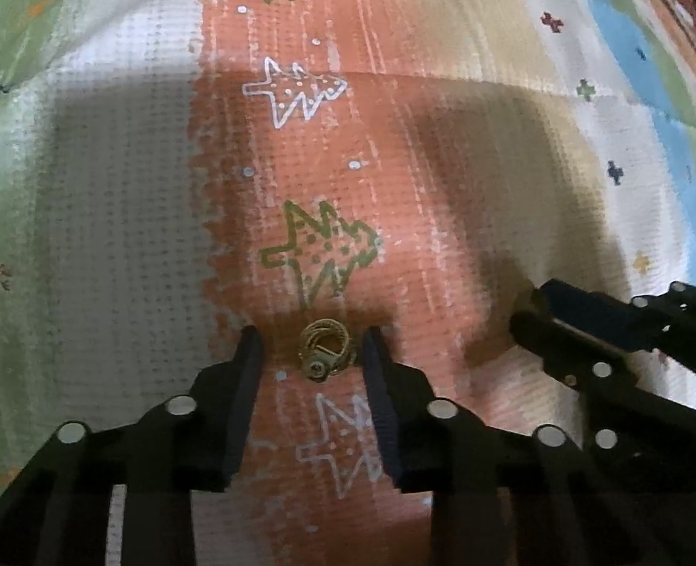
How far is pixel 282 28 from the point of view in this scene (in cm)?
13.5

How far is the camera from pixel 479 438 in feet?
0.24

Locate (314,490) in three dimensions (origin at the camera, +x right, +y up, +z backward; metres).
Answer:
(-0.010, -0.072, -0.115)

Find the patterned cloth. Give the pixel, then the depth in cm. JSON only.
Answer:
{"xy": [123, 211], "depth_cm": 11.2}

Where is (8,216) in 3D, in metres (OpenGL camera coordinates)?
(-0.130, 0.023, -0.097)

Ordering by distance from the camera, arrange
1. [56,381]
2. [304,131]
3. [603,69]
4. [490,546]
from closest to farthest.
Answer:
[490,546], [56,381], [304,131], [603,69]

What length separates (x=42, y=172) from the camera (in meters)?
0.10

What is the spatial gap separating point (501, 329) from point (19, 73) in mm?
238

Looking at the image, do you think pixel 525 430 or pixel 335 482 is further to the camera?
pixel 525 430

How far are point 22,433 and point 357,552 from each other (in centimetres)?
13.2

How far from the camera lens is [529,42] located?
0.582ft

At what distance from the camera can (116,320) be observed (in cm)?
10.8

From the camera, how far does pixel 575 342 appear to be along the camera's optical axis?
0.387ft

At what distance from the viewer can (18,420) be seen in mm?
90

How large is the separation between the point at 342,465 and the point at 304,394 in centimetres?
2.9

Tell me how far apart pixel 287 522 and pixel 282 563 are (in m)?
0.02

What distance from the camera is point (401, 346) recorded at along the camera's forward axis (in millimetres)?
132

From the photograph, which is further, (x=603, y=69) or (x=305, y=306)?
(x=603, y=69)
